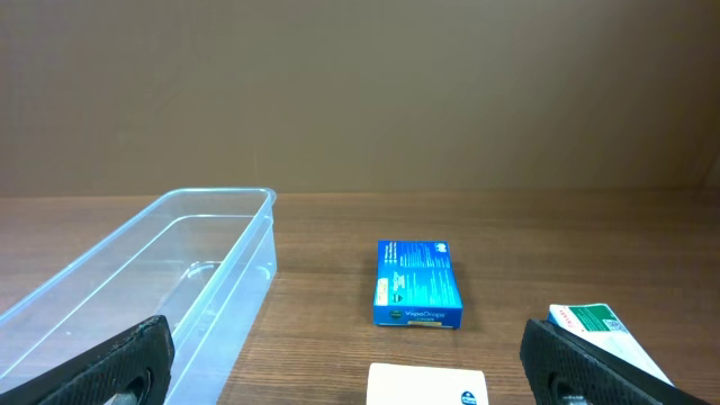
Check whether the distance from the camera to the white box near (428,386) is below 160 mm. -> no
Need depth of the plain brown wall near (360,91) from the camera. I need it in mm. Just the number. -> 564
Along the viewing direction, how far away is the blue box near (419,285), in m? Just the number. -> 0.361
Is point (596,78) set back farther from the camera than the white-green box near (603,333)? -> yes
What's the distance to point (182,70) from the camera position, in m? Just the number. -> 0.562
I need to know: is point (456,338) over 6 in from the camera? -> yes
